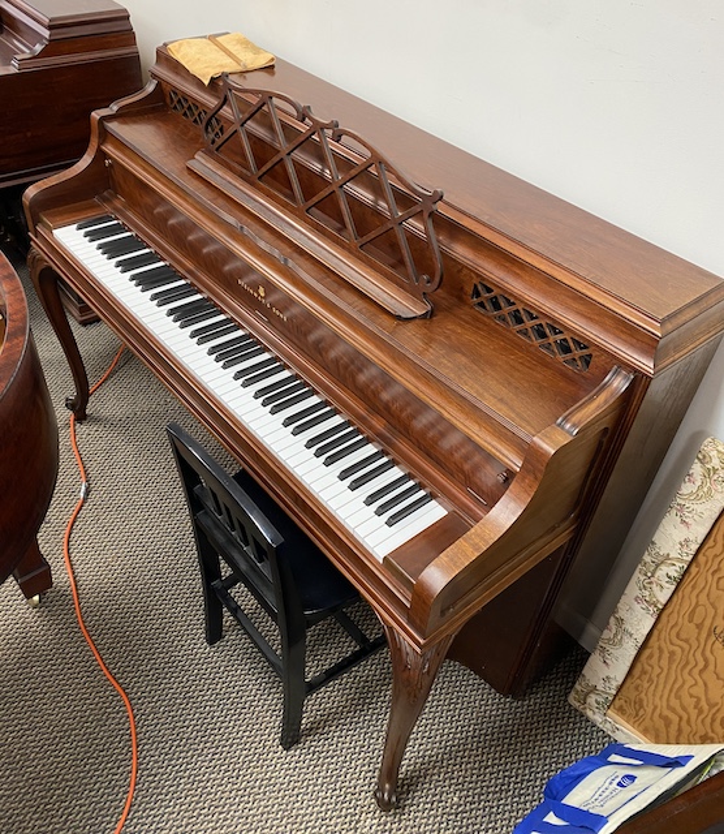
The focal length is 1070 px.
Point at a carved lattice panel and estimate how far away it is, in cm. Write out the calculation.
Pixel: (330, 181)
Edges: (220, 103), (442, 273)
Span in the image = sqrt((442 - 220)^2 + (273 - 103)^2) = 280 px
Actual span: about 70.0 cm
Distance = focal length * actual span / span in the image = 1070 * 70.0 / 280 = 267.5 cm
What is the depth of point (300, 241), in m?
2.73
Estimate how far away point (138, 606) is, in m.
3.26
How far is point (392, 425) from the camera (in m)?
2.56
